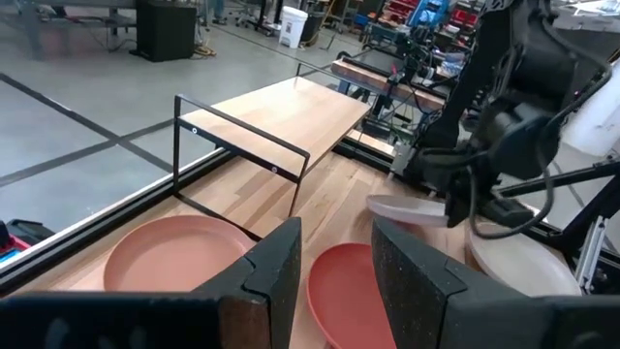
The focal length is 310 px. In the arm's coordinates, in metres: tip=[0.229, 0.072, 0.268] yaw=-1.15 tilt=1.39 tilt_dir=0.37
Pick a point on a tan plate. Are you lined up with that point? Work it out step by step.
Tan plate: pixel (175, 252)
Where the gripper would land if it went straight down: below the picture
Error right in the picture ≈ -0.133 m
Error up in the picture ≈ 0.231 m
Picture right, in the arm's axes = (cos(yaw), sin(yaw)) = (cos(-1.15), sin(-1.15)) = (0.408, -0.913)
Picture up, in the arm's axes = (-sin(yaw), cos(yaw)) = (0.913, 0.408)
Move = error right × picture right + error up × picture up = -0.133 × (0.408, -0.913) + 0.231 × (0.913, 0.408) = (0.157, 0.216) m
New position = tip + move = (0.229, 0.072) + (0.157, 0.216) = (0.386, 0.288) m
Distance to move = √(0.157² + 0.216²) = 0.267 m
Lined up (within 0.02 m)? 0.267 ≥ 0.02, so no
